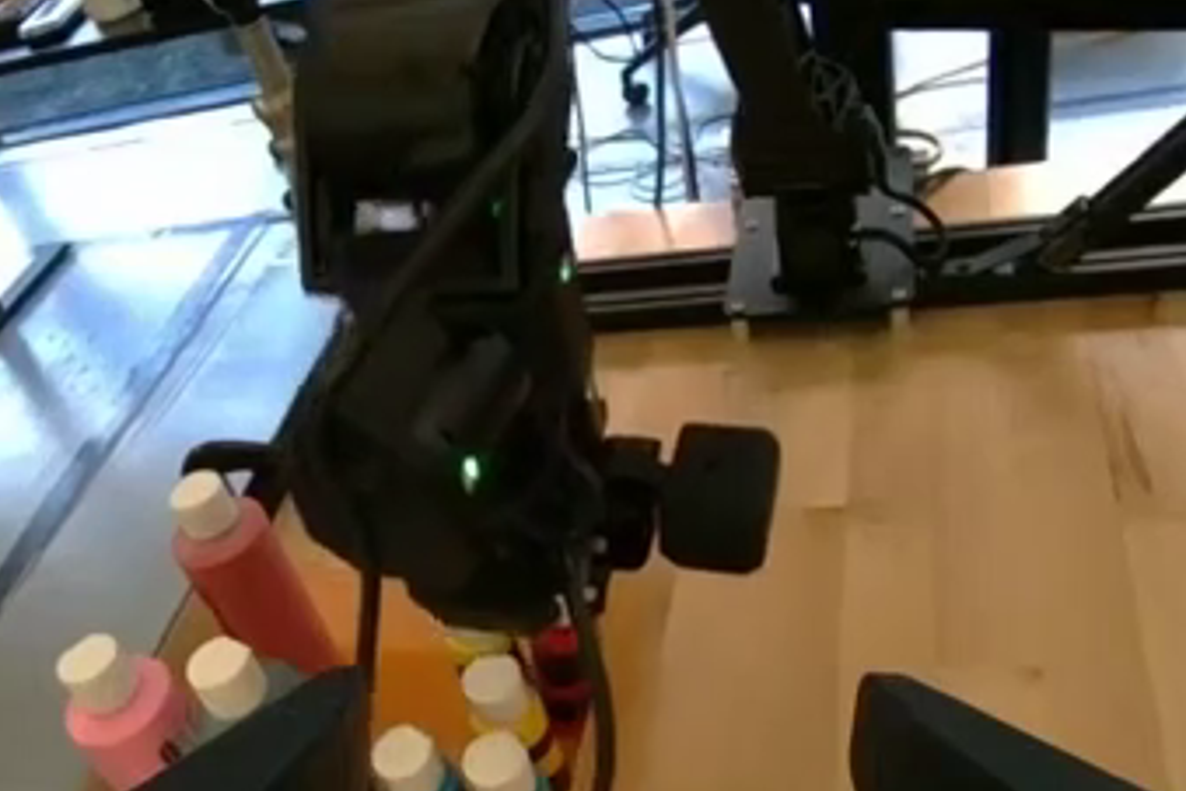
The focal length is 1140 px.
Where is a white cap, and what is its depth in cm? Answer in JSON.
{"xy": [201, 498], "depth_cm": 54.6}
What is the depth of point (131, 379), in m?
2.735
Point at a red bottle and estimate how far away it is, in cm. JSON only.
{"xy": [232, 558], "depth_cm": 55.4}
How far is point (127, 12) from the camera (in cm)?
203.1
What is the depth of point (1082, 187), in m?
0.792
